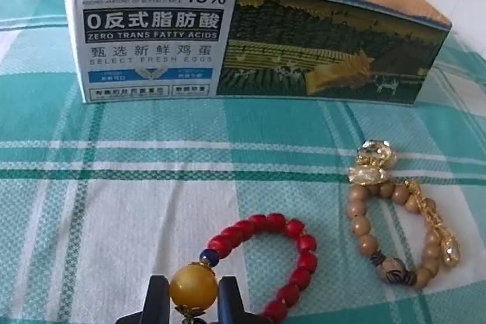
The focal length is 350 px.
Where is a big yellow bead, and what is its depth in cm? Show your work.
Pixel: (192, 297)
Edge pixels: (183, 267), (205, 310)
Apparent span = √((205 − 183)² + (310 − 267)²) = 48 px
Physical span ≈ 1.7 cm
Distance from the camera = focal length × physical span / apparent span = 350 × 1.7 / 48 = 12.4 cm
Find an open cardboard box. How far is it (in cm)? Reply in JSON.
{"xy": [251, 48], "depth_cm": 19.9}
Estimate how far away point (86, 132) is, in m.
0.20
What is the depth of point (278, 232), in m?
0.17
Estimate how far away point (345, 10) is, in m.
0.18
